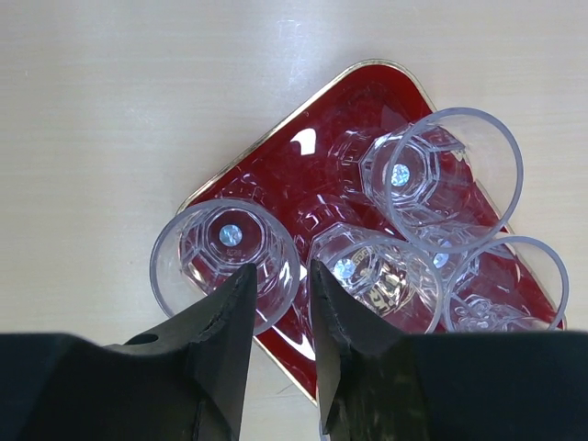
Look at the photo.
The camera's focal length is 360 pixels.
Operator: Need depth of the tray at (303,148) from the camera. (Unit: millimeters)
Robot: 216 millimeters
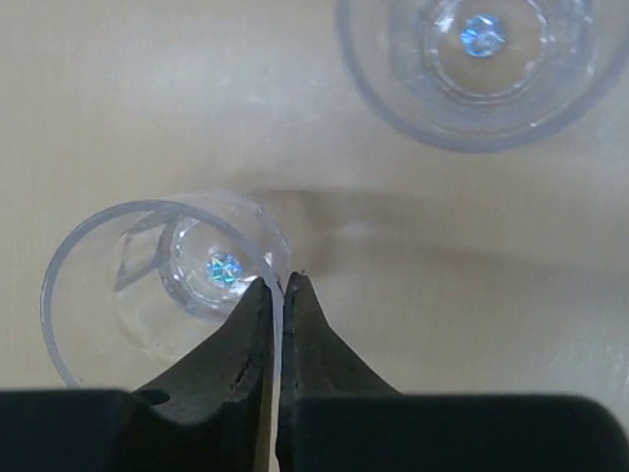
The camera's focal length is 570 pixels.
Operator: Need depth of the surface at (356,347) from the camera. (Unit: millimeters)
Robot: 219 millimeters
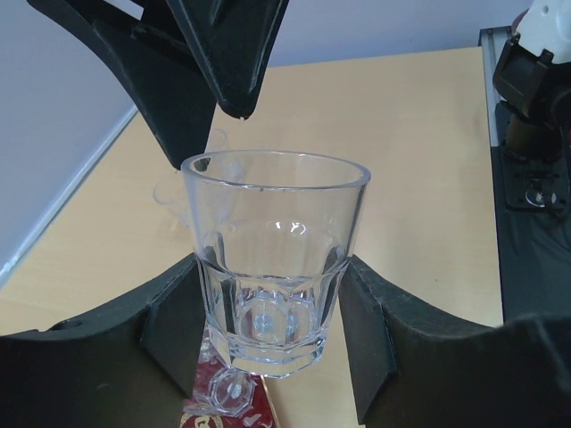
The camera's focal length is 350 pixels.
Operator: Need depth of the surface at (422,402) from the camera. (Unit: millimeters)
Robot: 62 millimeters
